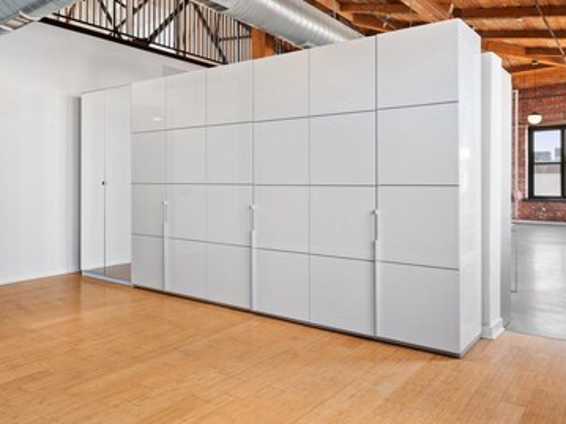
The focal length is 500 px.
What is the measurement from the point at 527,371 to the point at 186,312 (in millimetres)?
2900

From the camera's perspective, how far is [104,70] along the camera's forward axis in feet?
23.3

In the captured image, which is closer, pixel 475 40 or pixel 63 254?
pixel 475 40

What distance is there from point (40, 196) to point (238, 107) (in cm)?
323

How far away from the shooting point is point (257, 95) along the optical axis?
4963 mm

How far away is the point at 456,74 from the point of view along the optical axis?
3.94 m

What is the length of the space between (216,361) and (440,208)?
6.73 feet

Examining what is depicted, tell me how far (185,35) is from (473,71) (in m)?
6.04

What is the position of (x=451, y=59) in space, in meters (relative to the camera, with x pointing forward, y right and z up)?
(3.94, 1.25, 1.17)

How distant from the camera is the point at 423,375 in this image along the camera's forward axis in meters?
3.73

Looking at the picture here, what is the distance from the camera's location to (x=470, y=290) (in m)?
4.27

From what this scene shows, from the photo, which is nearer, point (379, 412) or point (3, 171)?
point (379, 412)

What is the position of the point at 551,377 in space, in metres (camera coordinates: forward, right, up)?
(3.82, 1.77, -1.10)

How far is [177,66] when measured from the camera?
8.47 meters

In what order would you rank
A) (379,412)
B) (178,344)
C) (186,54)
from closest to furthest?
(379,412) → (178,344) → (186,54)

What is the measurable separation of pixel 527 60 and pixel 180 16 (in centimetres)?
886

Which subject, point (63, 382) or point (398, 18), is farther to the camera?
point (398, 18)

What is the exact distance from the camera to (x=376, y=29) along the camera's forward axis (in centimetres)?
1140

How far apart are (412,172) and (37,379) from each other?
317cm

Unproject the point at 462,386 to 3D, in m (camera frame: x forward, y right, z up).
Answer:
(3.58, 1.13, -1.12)

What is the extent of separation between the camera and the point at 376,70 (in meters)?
4.26

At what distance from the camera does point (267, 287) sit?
16.4 feet

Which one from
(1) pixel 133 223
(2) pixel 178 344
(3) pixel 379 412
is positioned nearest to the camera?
(3) pixel 379 412
